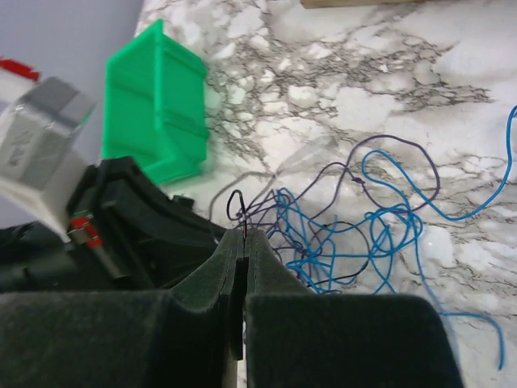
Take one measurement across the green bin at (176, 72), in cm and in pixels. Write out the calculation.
Physical size ≈ 13.2 cm
Edges: (105, 99), (203, 104)
Size in pixels = sqrt((203 - 105)^2 + (104 - 99)^2) = 98 px
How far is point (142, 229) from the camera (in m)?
0.18
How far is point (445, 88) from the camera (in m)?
0.25
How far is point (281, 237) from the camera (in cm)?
32.1
